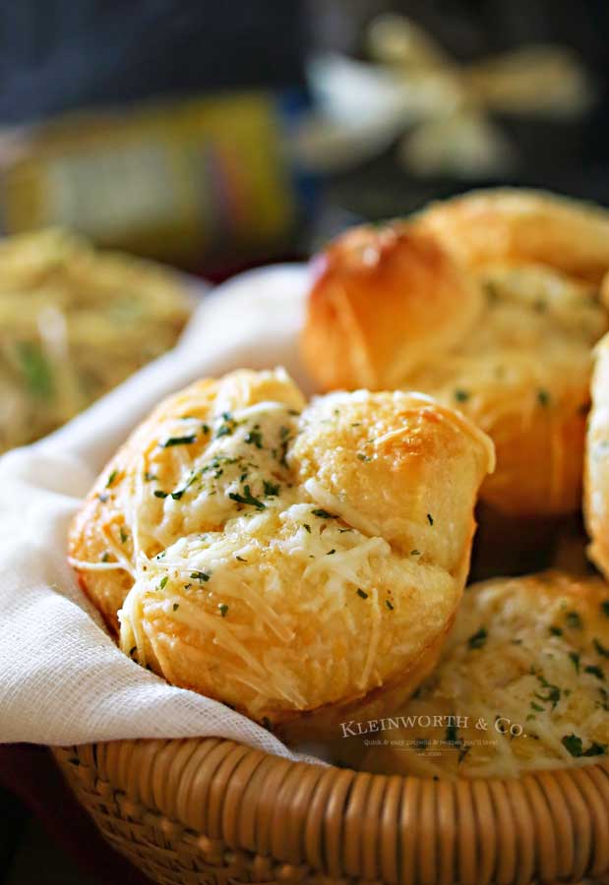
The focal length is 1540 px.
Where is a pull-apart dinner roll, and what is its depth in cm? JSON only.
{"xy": [285, 544], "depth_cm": 27.4}
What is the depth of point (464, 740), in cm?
28.6
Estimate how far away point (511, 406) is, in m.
0.343
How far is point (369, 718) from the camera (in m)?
0.285
